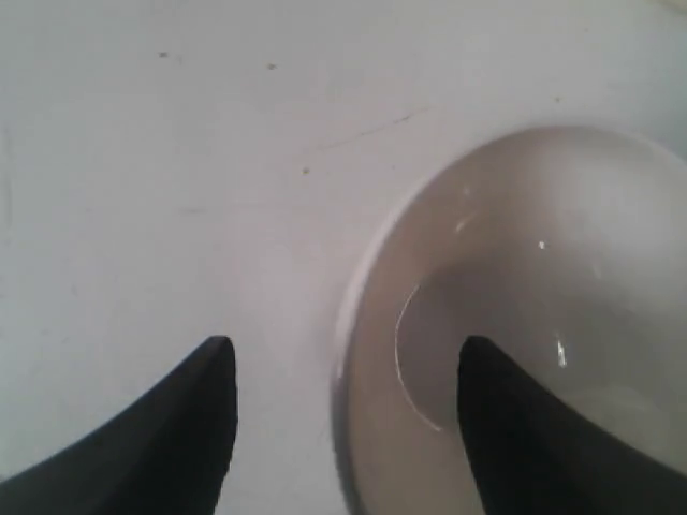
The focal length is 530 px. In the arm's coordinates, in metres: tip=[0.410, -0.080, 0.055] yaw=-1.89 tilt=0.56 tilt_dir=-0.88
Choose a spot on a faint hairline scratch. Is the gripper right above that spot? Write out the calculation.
Faint hairline scratch: at (411, 115)
Going straight down, the gripper lands at: (311, 357)
Error right in the picture ~ 0.031 m
Error up in the picture ~ 0.074 m
Picture right, in the arm's axes = (cos(yaw), sin(yaw)) = (cos(-1.89), sin(-1.89)) = (-0.314, -0.949)
Picture up, in the arm's axes = (-sin(yaw), cos(yaw)) = (0.949, -0.314)
Move = error right * picture right + error up * picture up = 0.031 * (-0.314, -0.949) + 0.074 * (0.949, -0.314) = (0.060, -0.053) m
Target = tip + move = (0.410, -0.080) + (0.060, -0.053) = (0.470, -0.133) m
Distance to move = sqrt(0.060**2 + (-0.053)**2) = 0.080 m
Lined up (within 0.02 m)? 0.080 >= 0.02, so no
